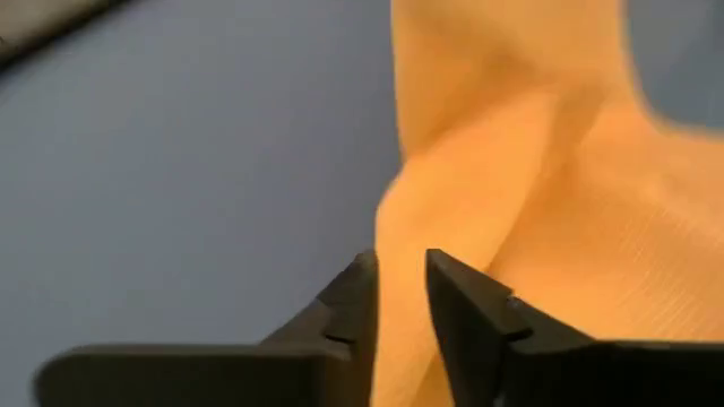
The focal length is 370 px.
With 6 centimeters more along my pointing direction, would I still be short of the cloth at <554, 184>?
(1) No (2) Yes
2
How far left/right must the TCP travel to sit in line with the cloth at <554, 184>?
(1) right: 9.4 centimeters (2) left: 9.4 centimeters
1
